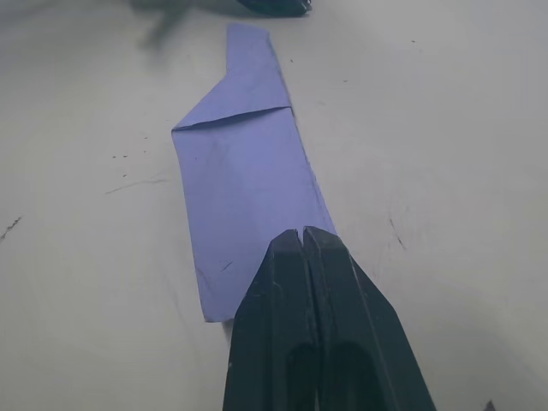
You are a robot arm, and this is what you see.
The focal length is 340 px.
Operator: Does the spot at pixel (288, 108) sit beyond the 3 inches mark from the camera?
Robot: yes
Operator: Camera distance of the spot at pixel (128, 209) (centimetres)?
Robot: Maybe 12.3 centimetres.
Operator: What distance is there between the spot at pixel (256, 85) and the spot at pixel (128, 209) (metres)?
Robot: Estimated: 0.075 metres.
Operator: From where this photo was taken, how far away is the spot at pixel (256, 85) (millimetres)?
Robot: That's 147 millimetres.
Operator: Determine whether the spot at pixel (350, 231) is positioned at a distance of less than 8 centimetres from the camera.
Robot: no
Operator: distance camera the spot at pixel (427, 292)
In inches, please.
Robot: The spot at pixel (427, 292) sits about 4.0 inches away.
